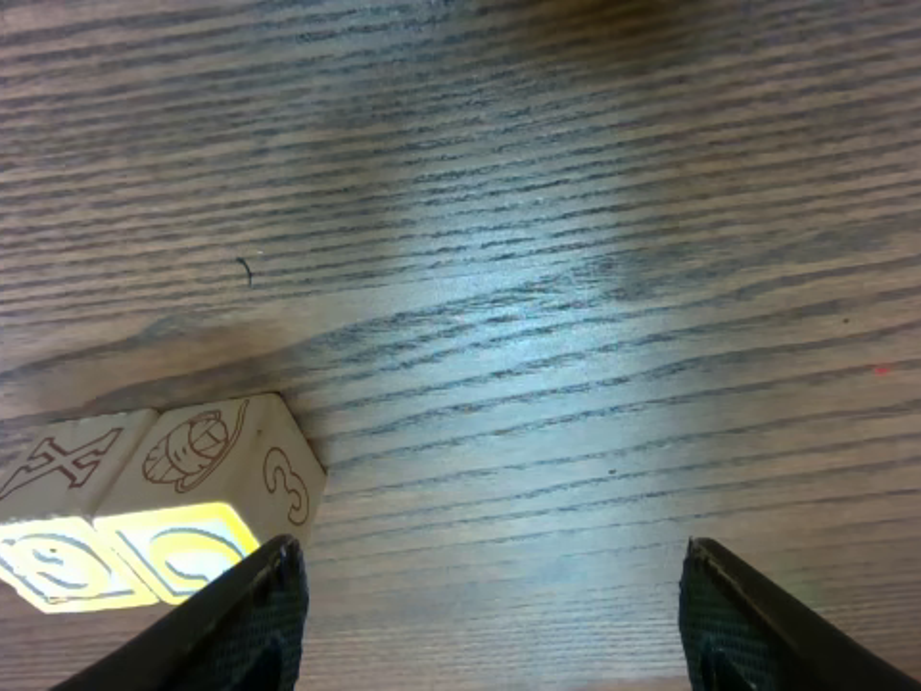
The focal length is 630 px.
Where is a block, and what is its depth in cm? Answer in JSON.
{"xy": [27, 534], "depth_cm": 12.0}
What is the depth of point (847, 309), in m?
0.12
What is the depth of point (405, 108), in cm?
9.9
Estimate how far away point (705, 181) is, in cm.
10.5
